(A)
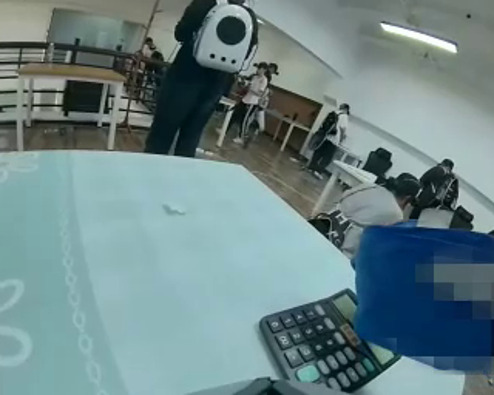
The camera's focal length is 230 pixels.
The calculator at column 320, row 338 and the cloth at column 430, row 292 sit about twelve centimetres from each other.
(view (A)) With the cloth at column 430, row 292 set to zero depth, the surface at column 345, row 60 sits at four hundred forty-five centimetres.
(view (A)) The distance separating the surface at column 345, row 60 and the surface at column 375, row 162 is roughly two hundred twenty-seven centimetres.
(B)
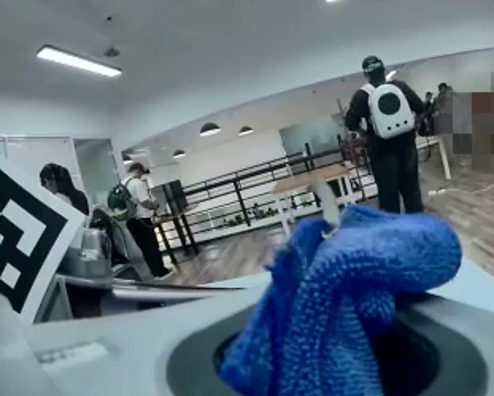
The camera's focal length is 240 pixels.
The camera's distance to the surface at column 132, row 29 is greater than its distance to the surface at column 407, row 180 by one hundred fifty-five centimetres.
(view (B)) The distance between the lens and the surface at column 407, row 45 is two hundred eighty-three centimetres.
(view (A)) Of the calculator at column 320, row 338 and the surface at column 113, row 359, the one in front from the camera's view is the surface at column 113, row 359.
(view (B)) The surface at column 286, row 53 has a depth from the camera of three hundred forty-one centimetres.
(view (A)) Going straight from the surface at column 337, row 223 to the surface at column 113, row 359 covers one hundred thirty-four centimetres.
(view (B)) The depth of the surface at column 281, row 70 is three hundred fifty-one centimetres.
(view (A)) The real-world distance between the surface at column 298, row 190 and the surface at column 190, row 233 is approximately three hundred twenty centimetres.
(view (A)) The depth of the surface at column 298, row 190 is three hundred forty-three centimetres.
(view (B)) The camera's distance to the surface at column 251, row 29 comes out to three hundred forty-four centimetres.
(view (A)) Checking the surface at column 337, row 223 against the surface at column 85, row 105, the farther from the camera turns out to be the surface at column 85, row 105.
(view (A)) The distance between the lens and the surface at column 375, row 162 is four hundred thirty-one centimetres.
